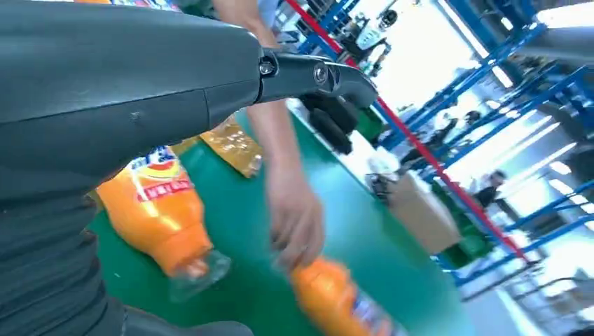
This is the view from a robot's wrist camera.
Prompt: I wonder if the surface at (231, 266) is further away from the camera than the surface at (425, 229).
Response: no

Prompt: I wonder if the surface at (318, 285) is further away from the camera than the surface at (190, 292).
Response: yes

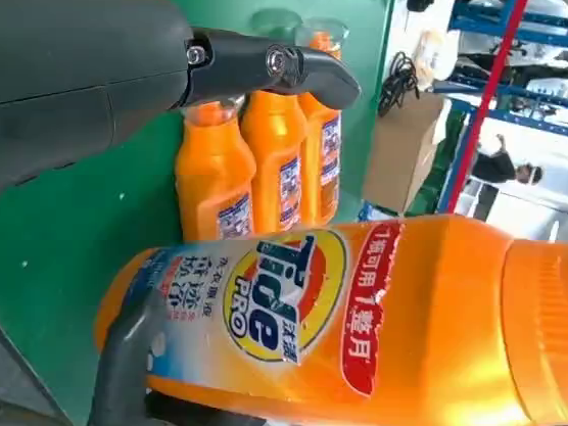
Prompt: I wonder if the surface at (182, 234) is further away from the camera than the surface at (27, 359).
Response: yes

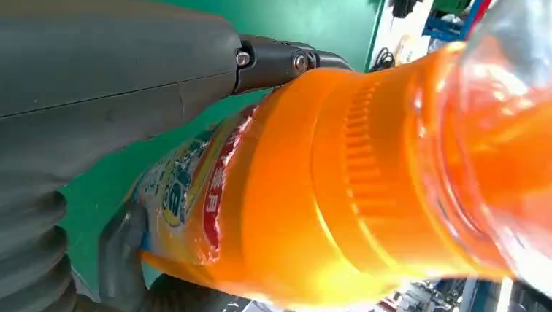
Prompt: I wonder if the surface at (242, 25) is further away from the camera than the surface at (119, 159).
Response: yes

